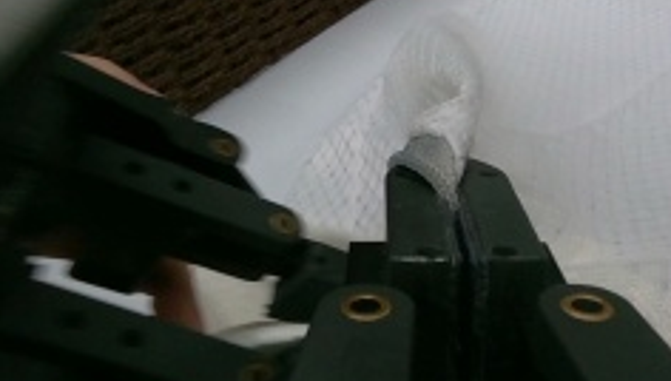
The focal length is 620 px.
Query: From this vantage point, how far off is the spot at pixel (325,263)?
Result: about 14.4 centimetres
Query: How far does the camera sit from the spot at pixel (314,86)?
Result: about 33.7 centimetres
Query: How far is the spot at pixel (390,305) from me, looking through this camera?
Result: about 8.7 centimetres
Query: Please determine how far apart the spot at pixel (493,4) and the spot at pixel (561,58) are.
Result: about 7.3 centimetres
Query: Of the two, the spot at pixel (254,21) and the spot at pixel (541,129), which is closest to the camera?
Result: the spot at pixel (541,129)
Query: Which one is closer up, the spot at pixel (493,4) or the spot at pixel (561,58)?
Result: the spot at pixel (561,58)
